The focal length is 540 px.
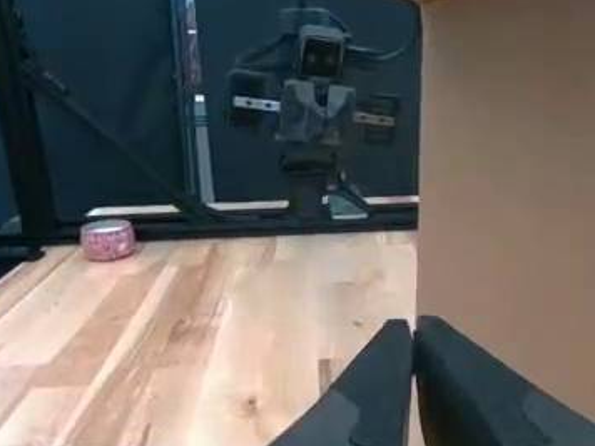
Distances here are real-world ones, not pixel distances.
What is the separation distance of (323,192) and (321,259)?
0.13m

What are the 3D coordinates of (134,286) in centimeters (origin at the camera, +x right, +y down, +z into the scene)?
(-18.0, 7.2, 62.7)

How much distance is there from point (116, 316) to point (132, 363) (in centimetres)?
10.0

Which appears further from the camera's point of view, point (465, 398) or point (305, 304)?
point (305, 304)

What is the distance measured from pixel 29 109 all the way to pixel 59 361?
15.57 inches

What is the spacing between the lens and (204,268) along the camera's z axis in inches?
26.25

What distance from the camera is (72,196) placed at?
835 millimetres

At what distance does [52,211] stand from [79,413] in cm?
43.9

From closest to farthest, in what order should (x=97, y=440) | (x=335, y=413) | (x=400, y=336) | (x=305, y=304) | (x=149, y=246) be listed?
(x=335, y=413), (x=400, y=336), (x=97, y=440), (x=305, y=304), (x=149, y=246)

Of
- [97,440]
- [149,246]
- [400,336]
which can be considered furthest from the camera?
[149,246]

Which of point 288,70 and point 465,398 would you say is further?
point 288,70

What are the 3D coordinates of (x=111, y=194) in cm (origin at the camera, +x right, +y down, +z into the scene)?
(-27.1, -4.1, 83.3)

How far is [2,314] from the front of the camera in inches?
22.59

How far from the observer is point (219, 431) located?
369 mm

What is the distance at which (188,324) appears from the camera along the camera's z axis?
1.730 ft

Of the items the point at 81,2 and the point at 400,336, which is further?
the point at 81,2

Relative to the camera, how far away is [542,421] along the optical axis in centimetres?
6.0

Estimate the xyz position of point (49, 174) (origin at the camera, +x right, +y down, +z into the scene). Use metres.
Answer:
(-0.335, -0.065, 0.780)

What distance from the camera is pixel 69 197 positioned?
0.83m

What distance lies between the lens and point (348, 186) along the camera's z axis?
0.81m

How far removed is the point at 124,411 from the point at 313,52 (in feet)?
1.29

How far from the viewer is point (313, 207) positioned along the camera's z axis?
767 mm

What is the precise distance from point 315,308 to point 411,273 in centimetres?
13.7
